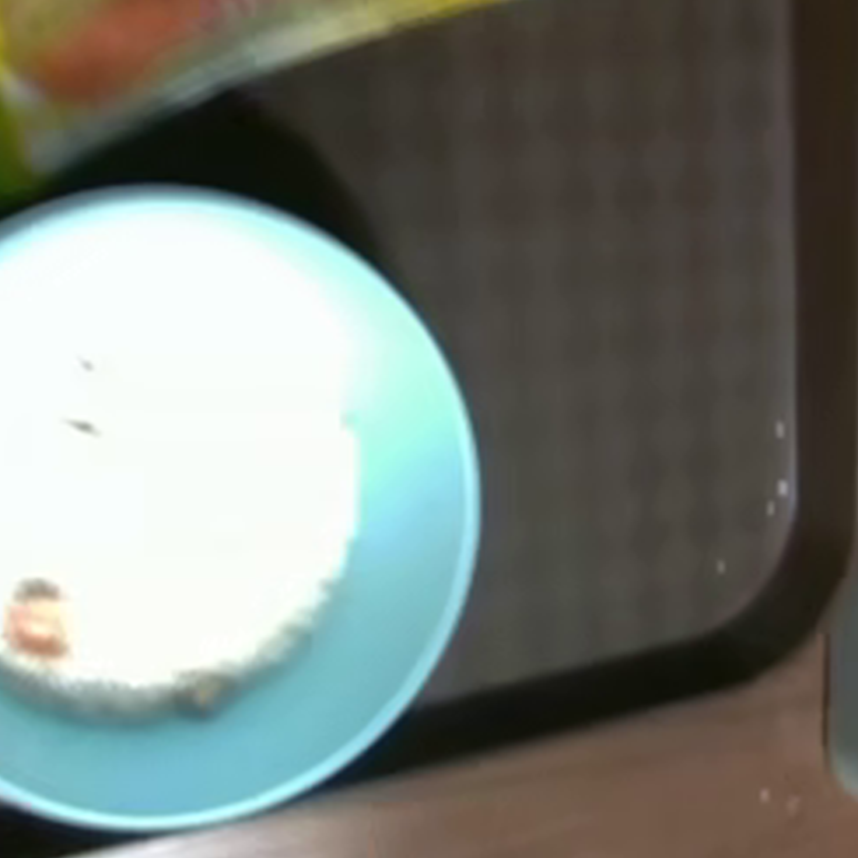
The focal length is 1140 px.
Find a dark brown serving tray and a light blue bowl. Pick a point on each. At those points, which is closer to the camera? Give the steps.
Dark brown serving tray: pixel (590, 152), depth: about 27.5 cm
Light blue bowl: pixel (152, 775), depth: about 23.5 cm
Comparison: 23.5 < 27.5
Closer to the camera: light blue bowl
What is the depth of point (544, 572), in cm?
29.6
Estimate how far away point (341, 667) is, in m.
0.249
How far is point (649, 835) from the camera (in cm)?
33.0
